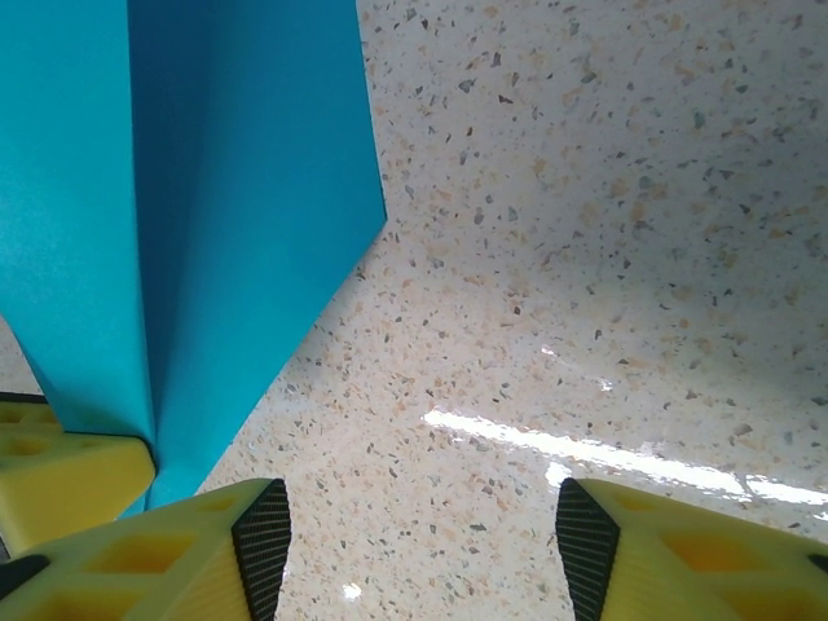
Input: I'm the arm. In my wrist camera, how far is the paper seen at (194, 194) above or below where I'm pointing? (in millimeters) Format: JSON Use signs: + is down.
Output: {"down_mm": -43}
